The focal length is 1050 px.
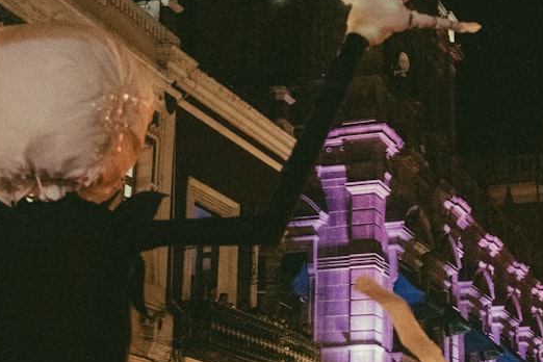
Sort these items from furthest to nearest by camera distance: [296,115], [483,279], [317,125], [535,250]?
1. [535,250]
2. [483,279]
3. [296,115]
4. [317,125]

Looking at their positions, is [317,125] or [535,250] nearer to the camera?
[317,125]

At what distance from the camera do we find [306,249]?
24.3 m

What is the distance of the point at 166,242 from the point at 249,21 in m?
25.0

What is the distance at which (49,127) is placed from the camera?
102 inches

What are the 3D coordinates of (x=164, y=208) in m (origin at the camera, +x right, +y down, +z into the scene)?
(-1.64, 0.43, 16.28)

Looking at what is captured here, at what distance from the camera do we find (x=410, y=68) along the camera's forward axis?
2836 cm

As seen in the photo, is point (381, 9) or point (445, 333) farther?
point (445, 333)

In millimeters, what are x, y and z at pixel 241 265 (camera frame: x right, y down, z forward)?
(-565, 1625, 20106)

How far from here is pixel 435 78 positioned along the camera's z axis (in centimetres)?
3029

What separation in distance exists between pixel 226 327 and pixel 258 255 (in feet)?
11.4

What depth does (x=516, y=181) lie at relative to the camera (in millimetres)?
45745

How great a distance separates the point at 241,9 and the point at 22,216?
2510cm

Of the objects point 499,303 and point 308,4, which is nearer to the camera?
point 308,4

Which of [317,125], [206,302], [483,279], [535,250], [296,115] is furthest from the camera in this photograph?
[535,250]

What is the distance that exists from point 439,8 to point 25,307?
26716 mm

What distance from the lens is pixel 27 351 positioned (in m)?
2.52

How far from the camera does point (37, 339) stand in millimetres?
2523

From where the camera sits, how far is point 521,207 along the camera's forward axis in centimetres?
4556

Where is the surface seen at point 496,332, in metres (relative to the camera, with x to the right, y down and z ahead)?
(7.38, 4.96, 33.97)

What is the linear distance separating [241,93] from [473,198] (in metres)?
10.7

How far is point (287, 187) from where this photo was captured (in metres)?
2.56

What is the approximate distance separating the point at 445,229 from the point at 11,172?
2691 cm
